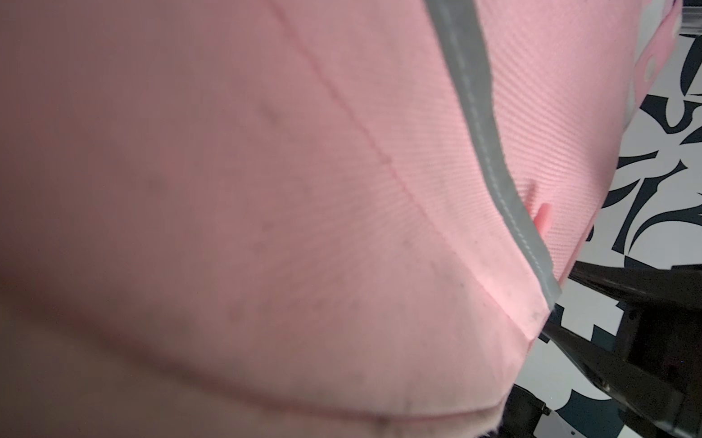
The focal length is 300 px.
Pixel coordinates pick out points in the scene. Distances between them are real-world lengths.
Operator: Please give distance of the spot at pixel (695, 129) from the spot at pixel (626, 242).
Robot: 9.9 inches
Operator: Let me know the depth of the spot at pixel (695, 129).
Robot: 21.4 inches
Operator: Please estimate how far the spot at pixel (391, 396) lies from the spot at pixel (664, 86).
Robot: 35.4 inches
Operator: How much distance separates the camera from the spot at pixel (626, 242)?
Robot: 23.9 inches
